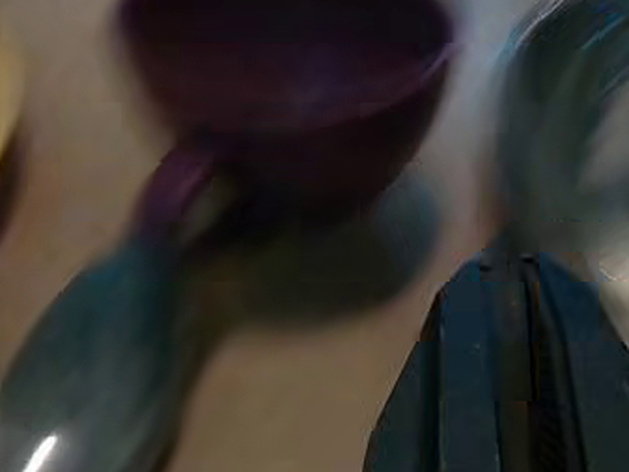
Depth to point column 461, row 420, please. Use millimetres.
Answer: Its depth is about 75 millimetres.
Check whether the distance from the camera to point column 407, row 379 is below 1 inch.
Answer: Nope.
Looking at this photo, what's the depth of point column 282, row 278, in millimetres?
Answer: I'd say 231 millimetres.
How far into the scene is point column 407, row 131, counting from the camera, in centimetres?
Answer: 20.0 centimetres, roughly.
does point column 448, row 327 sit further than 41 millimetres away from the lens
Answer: Yep.
